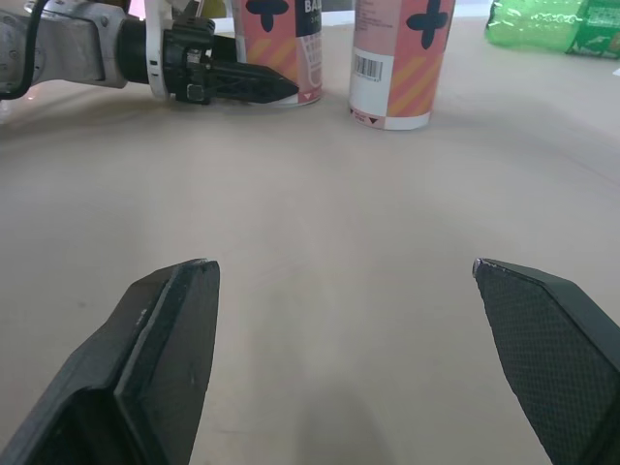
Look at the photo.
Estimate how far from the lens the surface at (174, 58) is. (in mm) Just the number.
288
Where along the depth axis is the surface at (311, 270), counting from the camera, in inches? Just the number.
6.8
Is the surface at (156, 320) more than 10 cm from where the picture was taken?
No
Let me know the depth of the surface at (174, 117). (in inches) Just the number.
12.0
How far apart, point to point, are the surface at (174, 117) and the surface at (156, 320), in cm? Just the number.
27.8
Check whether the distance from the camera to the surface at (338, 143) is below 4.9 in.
No
